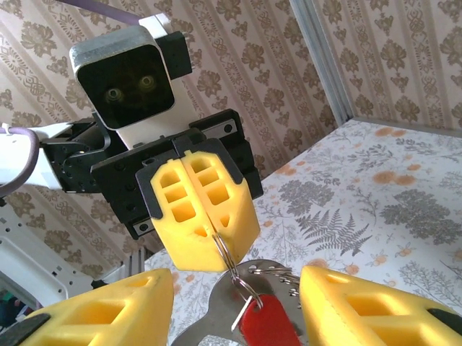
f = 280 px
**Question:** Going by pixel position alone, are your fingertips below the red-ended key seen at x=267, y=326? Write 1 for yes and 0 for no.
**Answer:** 0

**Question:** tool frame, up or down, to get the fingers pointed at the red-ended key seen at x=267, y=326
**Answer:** down

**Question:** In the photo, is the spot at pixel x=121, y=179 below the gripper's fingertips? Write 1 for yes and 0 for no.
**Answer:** 0

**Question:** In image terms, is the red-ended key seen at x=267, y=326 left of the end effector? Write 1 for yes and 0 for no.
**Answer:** 0

